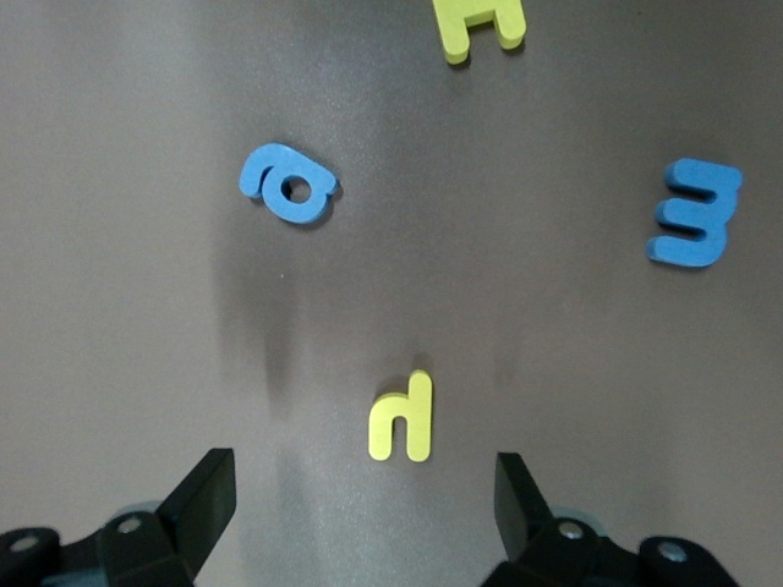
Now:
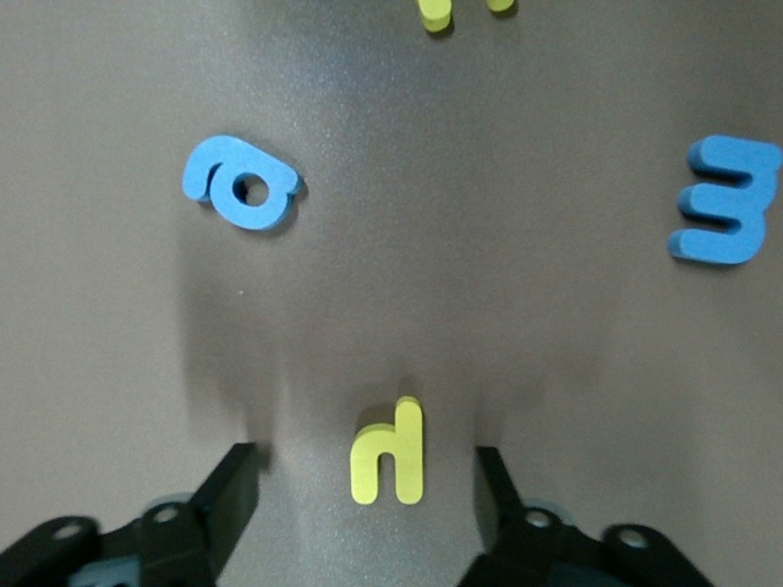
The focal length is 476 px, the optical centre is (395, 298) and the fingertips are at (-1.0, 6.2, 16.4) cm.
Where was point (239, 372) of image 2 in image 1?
[276, 343]
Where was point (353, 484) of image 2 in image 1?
[370, 443]
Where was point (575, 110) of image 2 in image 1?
[570, 133]
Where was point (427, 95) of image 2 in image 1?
[446, 117]
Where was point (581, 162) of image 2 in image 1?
[574, 176]
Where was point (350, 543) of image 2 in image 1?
[365, 496]
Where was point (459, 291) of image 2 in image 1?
[467, 282]
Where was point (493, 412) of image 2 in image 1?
[493, 387]
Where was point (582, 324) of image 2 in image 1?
[571, 314]
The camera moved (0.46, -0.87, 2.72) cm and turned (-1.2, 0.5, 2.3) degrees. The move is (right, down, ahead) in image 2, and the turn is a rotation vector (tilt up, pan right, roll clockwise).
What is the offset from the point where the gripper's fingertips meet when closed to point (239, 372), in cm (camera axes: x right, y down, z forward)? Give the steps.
In image 1: (276, 343)
Lens distortion: small
With the camera's turn undone = (276, 343) rotated by (1.2, -0.5, -2.3) degrees = (274, 338)
Parallax in x = 274 - 239 = 35 px
Pixels from centre = 274 - 395 = -121 px
Depth = (focal length · move right - pixels from centre · move ahead) / parallax = (476 · 0.46 - (-121) · 2.72) / 35 = (218.96 - (-329.12)) / 35 = 548.08 / 35 = 15.7 cm
Right of the camera = (x - centre x) · depth / focal length = (239 - 395) · 15.7 / 476 = -5.1 cm
Down from the camera = (y - centre y) · depth / focal length = (372 - 298) · 15.7 / 476 = 2.4 cm
Offset = (right, down, depth) - fingertips = (-5.1, 2.4, 15.7) - (-1.0, 6.2, 16.4) = (-4.1, -3.8, -0.7) cm
Between the fingers? no
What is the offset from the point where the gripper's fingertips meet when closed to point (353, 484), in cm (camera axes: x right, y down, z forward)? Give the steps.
In image 1: (370, 443)
Lens distortion: small
With the camera's turn undone = (370, 443) rotated by (1.2, -0.5, -2.3) degrees = (372, 433)
Parallax in y = 433 - 484 = -51 px
Pixels from centre = 433 - 298 = 135 px
Depth = (focal length · move down - pixels from centre · move ahead) / parallax = (476 · (-0.87) - 135 · 2.72) / (-51) = (-414.12 - 367.2) / (-51) = -781.32 / (-51) = 15.3 cm
Right of the camera = (x - centre x) · depth / focal length = (353 - 395) · 15.3 / 476 = -1.4 cm
Down from the camera = (y - centre y) · depth / focal length = (484 - 298) · 15.3 / 476 = 6.0 cm
Offset = (right, down, depth) - fingertips = (-1.4, 6.0, 15.3) - (-1.0, 6.2, 16.4) = (-0.4, -0.2, -1.1) cm
Between the fingers? yes
